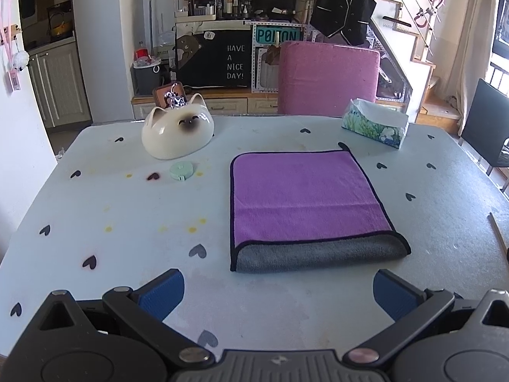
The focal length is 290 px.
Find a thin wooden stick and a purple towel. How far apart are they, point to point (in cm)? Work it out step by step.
Thin wooden stick: at (495, 227), depth ≈ 52.0 cm
Purple towel: at (301, 209), depth ≈ 51.9 cm
Offset in the image plane ≈ 46.2 cm
Depth offset = 52.0 − 51.9 = 0.1 cm
Straight-line distance = √(offset in the image plane² + depth offset²) = √(46.2² + 0.1²) = 46.2 cm
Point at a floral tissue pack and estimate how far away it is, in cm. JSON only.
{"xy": [374, 121], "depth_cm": 69.6}
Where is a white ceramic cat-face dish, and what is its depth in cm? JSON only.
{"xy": [171, 133], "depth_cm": 57.7}
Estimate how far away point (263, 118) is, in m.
0.786
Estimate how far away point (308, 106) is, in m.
1.993
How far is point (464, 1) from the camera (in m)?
1.922
